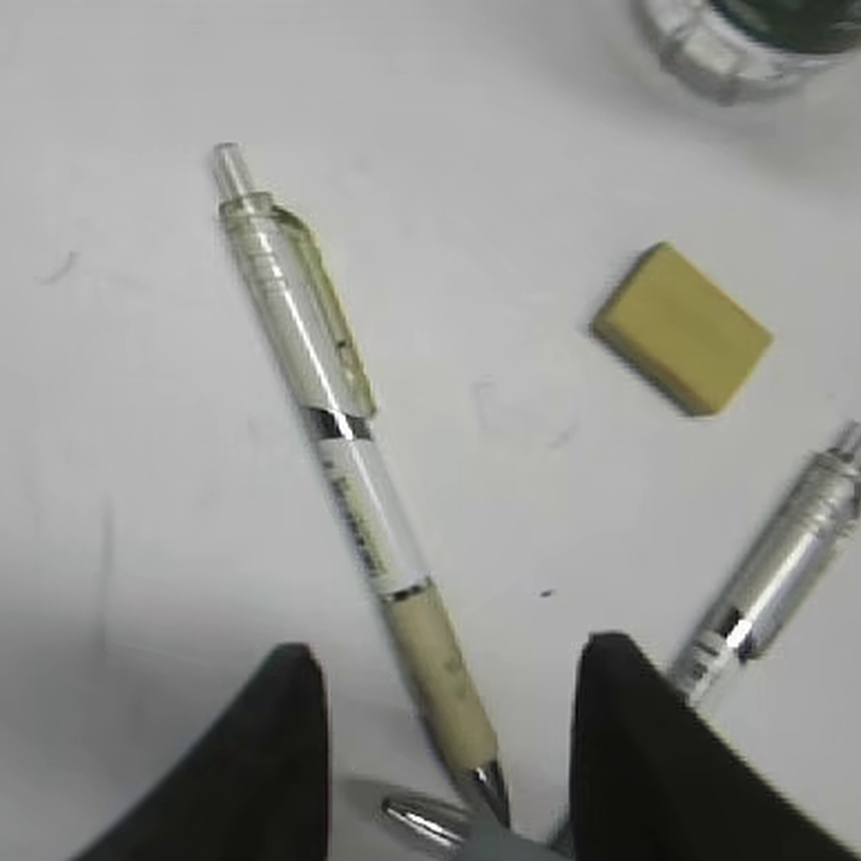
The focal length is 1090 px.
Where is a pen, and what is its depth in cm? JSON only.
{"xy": [275, 250], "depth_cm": 22.0}
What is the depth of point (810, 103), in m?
0.244
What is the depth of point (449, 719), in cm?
22.3
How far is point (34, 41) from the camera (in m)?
0.214
